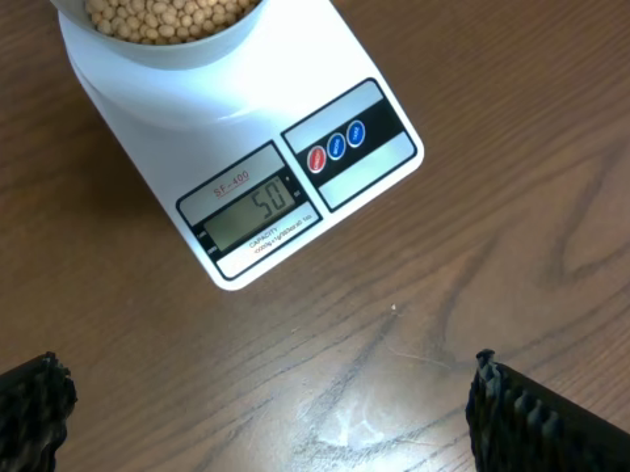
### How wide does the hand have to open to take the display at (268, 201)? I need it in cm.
A gripper closing on the display at (268, 201) needs an opening of about 1.9 centimetres.

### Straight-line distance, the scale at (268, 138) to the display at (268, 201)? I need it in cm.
Measured in 3D, the distance from the scale at (268, 138) to the display at (268, 201) is 3.7 centimetres.

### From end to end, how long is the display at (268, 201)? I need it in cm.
End to end, the display at (268, 201) spans about 5.2 centimetres.

